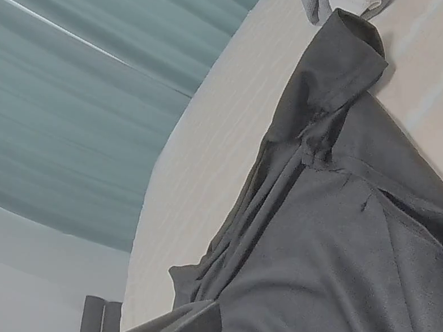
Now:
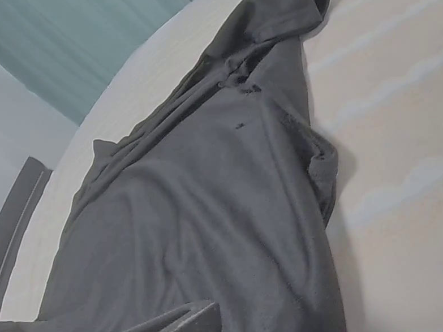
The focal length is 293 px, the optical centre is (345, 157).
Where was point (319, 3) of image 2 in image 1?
[377, 48]
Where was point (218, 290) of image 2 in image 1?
out of view
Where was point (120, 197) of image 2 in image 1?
[236, 325]
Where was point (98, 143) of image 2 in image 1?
[175, 271]
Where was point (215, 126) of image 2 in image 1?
[328, 214]
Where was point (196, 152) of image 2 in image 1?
[319, 250]
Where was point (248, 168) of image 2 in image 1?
[414, 248]
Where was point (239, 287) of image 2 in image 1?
out of view
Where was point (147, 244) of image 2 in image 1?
out of view
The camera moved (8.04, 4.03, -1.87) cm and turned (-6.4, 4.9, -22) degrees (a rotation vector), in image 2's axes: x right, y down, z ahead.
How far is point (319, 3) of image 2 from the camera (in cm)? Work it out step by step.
In image 1: (377, 48)
Lens distortion: too large to triangulate
Estimated depth ≈ 29.4 cm
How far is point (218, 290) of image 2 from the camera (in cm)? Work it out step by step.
In image 1: out of view, so can't triangulate
Estimated depth ≈ 15.9 cm
